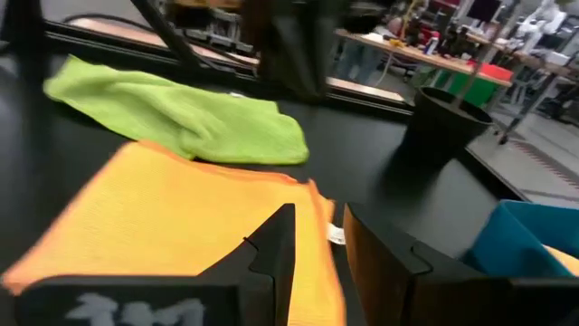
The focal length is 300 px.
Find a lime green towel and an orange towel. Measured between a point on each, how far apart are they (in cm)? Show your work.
Lime green towel: at (223, 128), depth ≈ 35.1 cm
Orange towel: at (166, 211), depth ≈ 22.5 cm
Offset in the image plane ≈ 8.1 cm
Depth offset = 35.1 − 22.5 = 12.6 cm
Distance = √(offset in the image plane² + depth offset²) = √(8.1² + 12.6²) = 15.0 cm
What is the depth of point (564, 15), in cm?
276.7
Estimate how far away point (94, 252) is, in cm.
18.1
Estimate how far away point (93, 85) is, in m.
0.337
